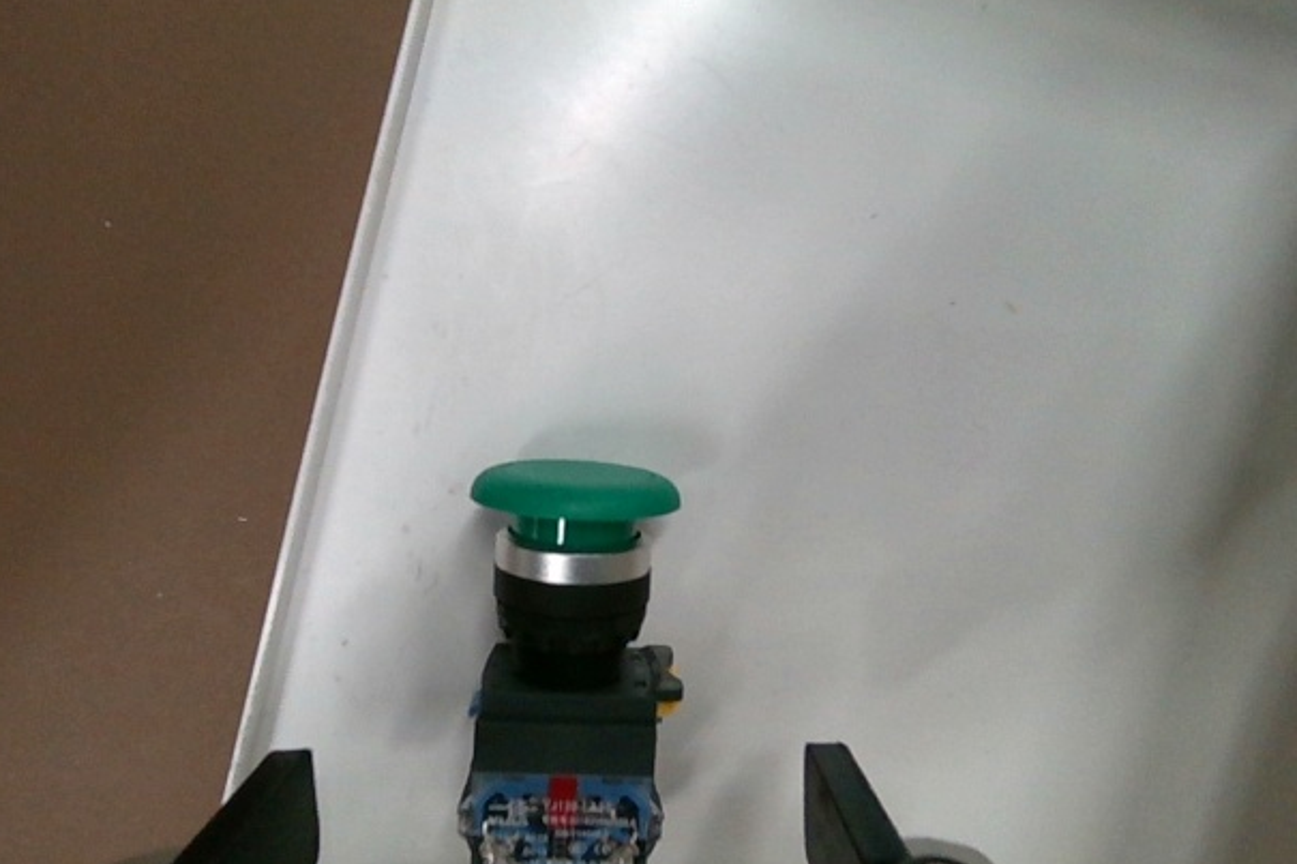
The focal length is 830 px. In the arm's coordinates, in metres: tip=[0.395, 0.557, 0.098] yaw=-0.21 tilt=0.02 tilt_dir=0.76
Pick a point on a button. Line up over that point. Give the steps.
Button: at (571, 654)
Spot straight below the gripper: (561, 764)
Error right in the image ≈ 0.003 m
Error up in the image ≈ 0.026 m
Image right, in the arm's axes = (cos(yaw), sin(yaw)) = (cos(-0.21), sin(-0.21)) = (0.978, -0.208)
Image up, in the arm's axes = (-sin(yaw), cos(yaw)) = (0.208, 0.978)
Move = error right * image right + error up * image up = 0.003 * (0.978, -0.208) + 0.026 * (0.208, 0.978) = (0.008, 0.025) m
Goal = tip + move = (0.395, 0.557) + (0.008, 0.025) = (0.403, 0.582) m
Distance to move = sqrt(0.008^2 + 0.025^2) = 0.026 m
Lined up before moving (within 0.02 m)? 0.026 >= 0.02, so no
